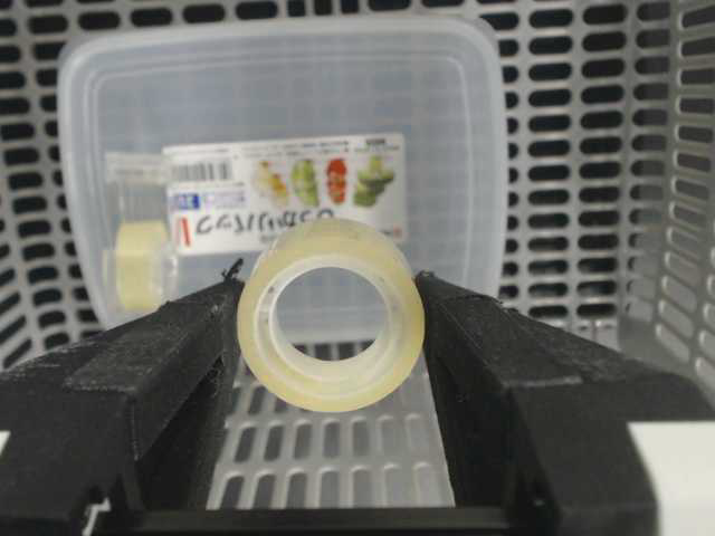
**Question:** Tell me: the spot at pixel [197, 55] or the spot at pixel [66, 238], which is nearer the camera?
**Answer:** the spot at pixel [197, 55]

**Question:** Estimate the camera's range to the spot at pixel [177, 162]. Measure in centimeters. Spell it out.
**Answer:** thirty-four centimetres

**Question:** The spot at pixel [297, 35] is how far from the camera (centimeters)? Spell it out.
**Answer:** thirty-two centimetres

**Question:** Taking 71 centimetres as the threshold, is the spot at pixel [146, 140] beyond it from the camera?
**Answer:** no

